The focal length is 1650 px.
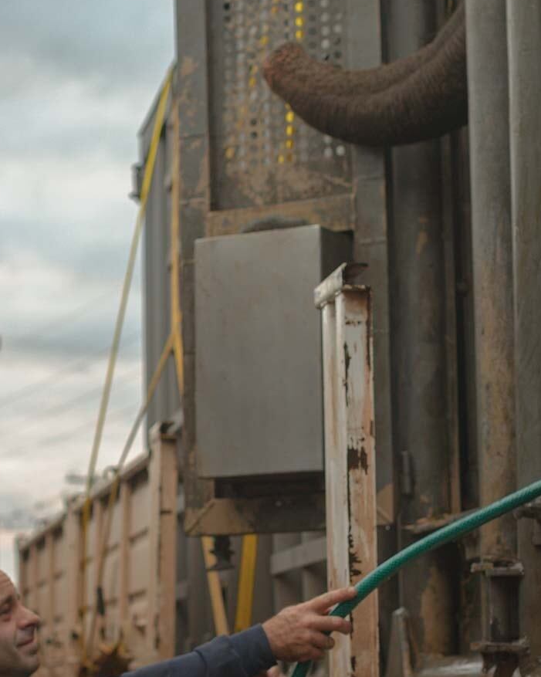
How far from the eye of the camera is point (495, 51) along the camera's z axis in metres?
3.96

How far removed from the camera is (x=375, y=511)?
3305 millimetres

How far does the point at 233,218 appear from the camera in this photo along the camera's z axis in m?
5.16

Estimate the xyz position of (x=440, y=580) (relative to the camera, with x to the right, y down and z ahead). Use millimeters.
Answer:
(438, 625, 4232)

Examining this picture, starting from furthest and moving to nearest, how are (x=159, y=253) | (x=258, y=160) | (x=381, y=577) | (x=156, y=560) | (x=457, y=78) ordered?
(x=159, y=253)
(x=156, y=560)
(x=258, y=160)
(x=457, y=78)
(x=381, y=577)

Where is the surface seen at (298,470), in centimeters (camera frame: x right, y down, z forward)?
(8, 38, 468)

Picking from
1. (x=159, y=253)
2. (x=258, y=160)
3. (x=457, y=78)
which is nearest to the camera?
(x=457, y=78)

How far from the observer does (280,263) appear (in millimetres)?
4795

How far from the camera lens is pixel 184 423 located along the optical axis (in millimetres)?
5156

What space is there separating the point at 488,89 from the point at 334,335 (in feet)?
2.98

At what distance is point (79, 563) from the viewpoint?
929 cm

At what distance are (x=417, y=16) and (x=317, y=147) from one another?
0.51 metres

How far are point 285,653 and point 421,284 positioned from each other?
1.63 metres

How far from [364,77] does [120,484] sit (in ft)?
13.2

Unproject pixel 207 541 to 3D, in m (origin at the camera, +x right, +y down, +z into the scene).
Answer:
(-0.24, 0.77, 6.23)

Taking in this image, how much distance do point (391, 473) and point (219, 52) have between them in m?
1.63

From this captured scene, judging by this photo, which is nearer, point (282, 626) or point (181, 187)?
point (282, 626)

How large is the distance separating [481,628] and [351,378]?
1.03m

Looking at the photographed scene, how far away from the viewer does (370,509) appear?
129 inches

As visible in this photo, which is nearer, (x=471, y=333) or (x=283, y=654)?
(x=283, y=654)

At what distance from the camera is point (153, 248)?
919cm

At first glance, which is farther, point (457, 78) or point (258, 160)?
point (258, 160)

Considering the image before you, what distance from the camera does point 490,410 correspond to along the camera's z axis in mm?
3817
